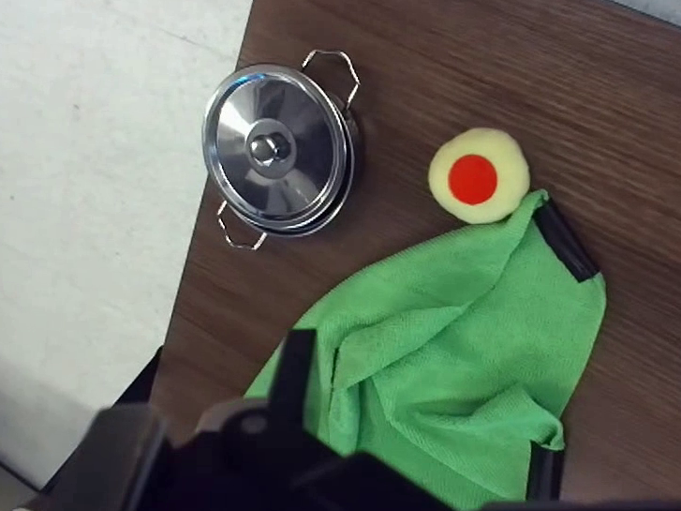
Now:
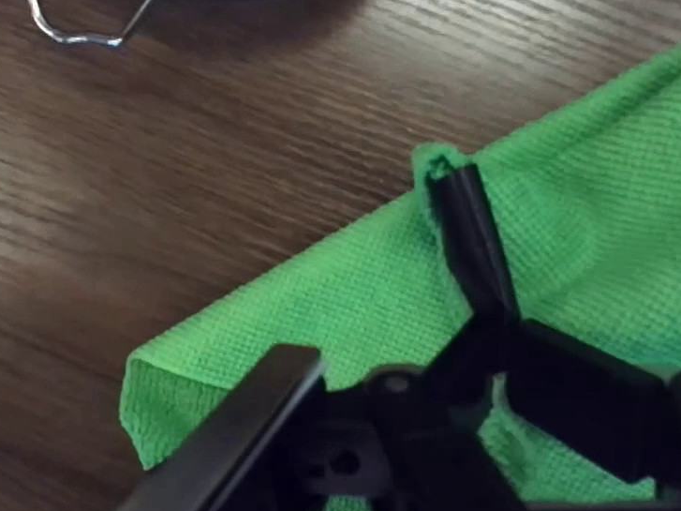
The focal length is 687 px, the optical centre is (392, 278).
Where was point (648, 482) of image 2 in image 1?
on the gripper
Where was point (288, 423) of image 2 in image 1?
on the gripper
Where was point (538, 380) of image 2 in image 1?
on the gripper
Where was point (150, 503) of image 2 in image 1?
on the gripper
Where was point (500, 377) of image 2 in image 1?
on the gripper
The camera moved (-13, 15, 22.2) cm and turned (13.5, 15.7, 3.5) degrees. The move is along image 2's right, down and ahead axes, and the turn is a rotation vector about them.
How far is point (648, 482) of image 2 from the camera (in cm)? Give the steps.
In image 1: it moves with the camera, so can't triangulate
Depth by eye: about 9.3 cm
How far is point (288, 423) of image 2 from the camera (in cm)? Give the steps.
In image 1: it moves with the camera, so can't triangulate
Depth by eye: about 10.9 cm
